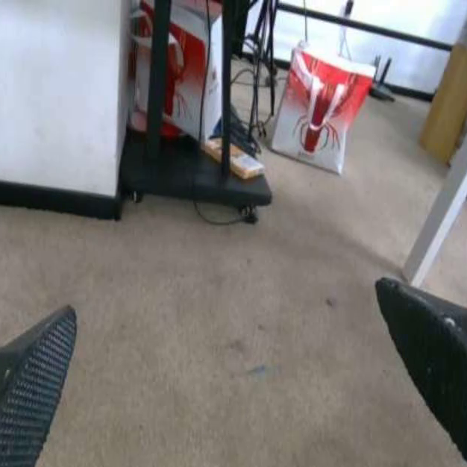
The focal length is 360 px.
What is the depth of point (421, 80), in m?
2.891
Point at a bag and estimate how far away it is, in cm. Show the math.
Location: (326, 84)
Opposite edges: (284, 94), (353, 118)
Apparent size = sqrt((353 - 284)**2 + (118 - 94)**2) = 73 px
Physical size ~ 26.0 cm
Distance = focal length * physical size / apparent size = 360 * 26.0 / 73 = 128.2 cm
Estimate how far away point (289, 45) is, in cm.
268.3
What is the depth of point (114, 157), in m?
0.846
